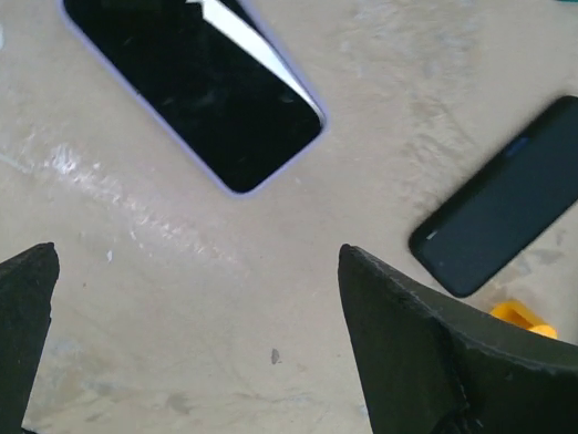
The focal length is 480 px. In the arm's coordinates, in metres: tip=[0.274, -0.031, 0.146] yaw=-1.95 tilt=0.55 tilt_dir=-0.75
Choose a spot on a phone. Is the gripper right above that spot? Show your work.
Phone: pixel (553, 162)
Going straight down, the gripper lands at: (155, 143)
Offset right in the image ≈ 0.265 m
Offset up in the image ≈ -0.022 m
Image right, in the arm's axes = (cos(yaw), sin(yaw)) = (cos(-1.95), sin(-1.95)) = (-0.370, -0.929)
Image up, in the arm's axes = (-sin(yaw), cos(yaw)) = (0.929, -0.370)
Move = offset right · image right + offset up · image up = 0.265 · (-0.370, -0.929) + (-0.022) · (0.929, -0.370) = (-0.118, -0.238) m
Target = tip + move = (0.274, -0.031) + (-0.118, -0.238) = (0.156, -0.269) m
Length of the move = √((-0.118)² + (-0.238)²) = 0.266 m
Lined up (within 0.02 m)? 0.266 ≥ 0.02, so no
